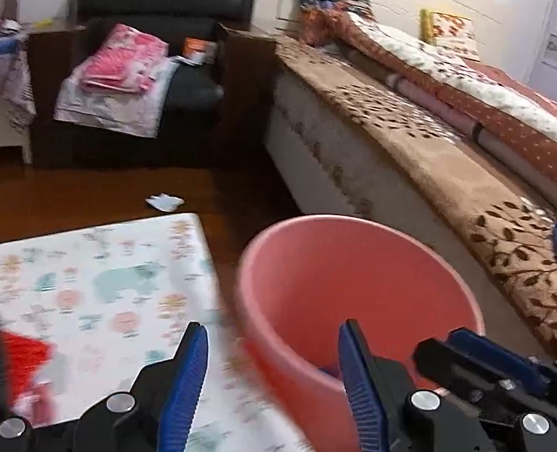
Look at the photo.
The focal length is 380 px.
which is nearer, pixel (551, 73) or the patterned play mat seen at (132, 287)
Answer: The patterned play mat seen at (132, 287)
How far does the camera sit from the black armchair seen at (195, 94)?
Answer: 1.267 metres
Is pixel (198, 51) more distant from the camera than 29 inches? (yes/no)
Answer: Yes
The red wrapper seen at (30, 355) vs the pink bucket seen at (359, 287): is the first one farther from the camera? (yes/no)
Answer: No
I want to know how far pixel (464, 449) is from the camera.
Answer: 0.060 metres
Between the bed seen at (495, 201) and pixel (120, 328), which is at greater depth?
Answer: The bed seen at (495, 201)
